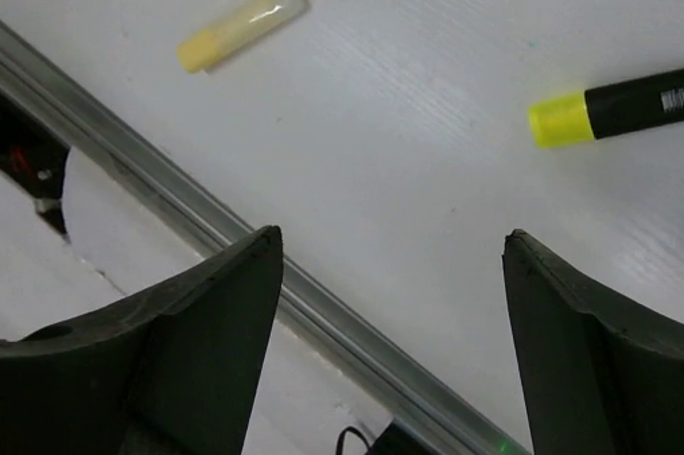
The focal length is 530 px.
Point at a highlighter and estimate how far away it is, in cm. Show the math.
Position in the image: (671, 97)
Edge pixels: (635, 80), (645, 128)
Size in the image = sqrt((645 - 635)^2 + (128 - 80)^2) = 49 px
True size ≈ 2.5 cm
Depth = focal length * true size / size in the image = 530 * 2.5 / 49 = 27.0 cm
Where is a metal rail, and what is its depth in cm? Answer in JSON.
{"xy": [446, 424], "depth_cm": 43.0}
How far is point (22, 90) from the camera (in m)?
0.538
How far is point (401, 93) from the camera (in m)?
0.336
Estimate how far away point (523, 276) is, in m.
0.120
